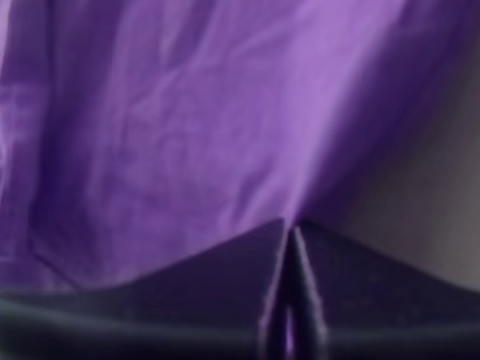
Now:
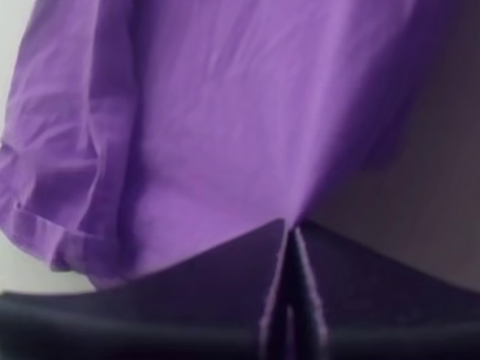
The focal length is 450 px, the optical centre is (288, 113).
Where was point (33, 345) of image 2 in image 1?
on the gripper
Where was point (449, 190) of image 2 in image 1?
out of view
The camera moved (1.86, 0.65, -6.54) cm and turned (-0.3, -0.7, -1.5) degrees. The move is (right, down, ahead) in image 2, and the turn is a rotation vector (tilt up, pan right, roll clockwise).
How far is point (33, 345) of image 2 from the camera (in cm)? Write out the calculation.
In image 1: it moves with the camera, so can't triangulate
Estimated depth ≈ 3.8 cm
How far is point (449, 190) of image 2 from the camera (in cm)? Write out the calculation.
In image 1: out of view, so can't triangulate
Estimated depth ≈ 16.5 cm
